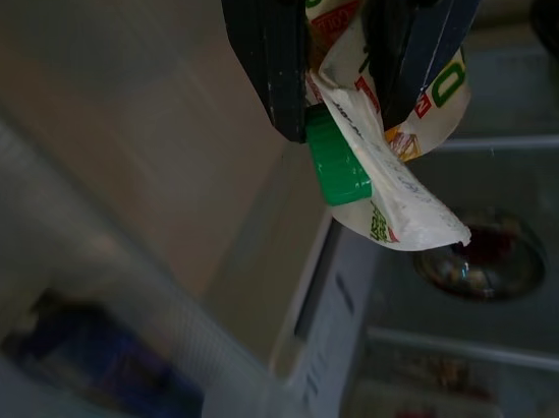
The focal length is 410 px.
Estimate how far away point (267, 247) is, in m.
0.30
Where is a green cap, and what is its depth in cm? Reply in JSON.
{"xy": [335, 165], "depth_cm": 9.3}
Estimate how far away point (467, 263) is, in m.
0.55
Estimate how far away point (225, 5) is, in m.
0.07
